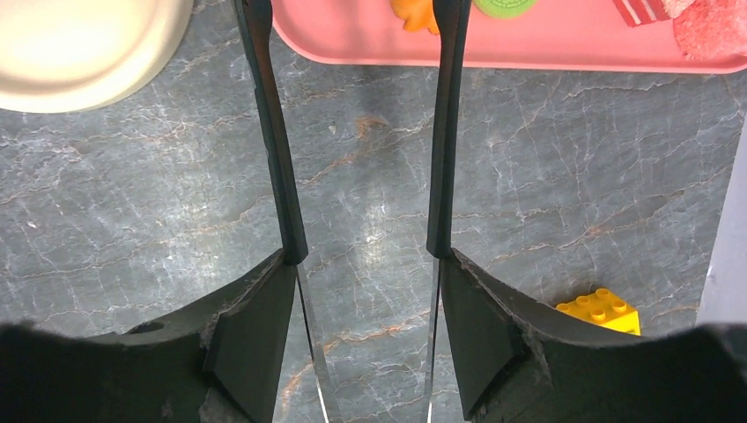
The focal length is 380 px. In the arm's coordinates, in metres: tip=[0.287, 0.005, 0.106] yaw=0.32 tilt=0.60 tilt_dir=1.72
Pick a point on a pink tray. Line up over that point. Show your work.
Pink tray: pixel (572, 34)
Where the gripper would land: (351, 193)
Gap right in the image ≈ 0.132 m
Gap up in the image ≈ 0.095 m
Image right, in the arm's axes = (cos(yaw), sin(yaw)) = (cos(0.32), sin(0.32)) = (0.949, 0.315)
Image up, in the arm's axes = (-sin(yaw), cos(yaw)) = (-0.315, 0.949)
Move = gap right · image right + gap up · image up = 0.132 · (0.949, 0.315) + 0.095 · (-0.315, 0.949) = (0.095, 0.132) m
Target = tip + move = (0.287, 0.005) + (0.095, 0.132) = (0.382, 0.137) m
Distance to move = √(0.095² + 0.132²) = 0.163 m
Lined up before moving (within 0.02 m)? 0.163 ≥ 0.02, so no
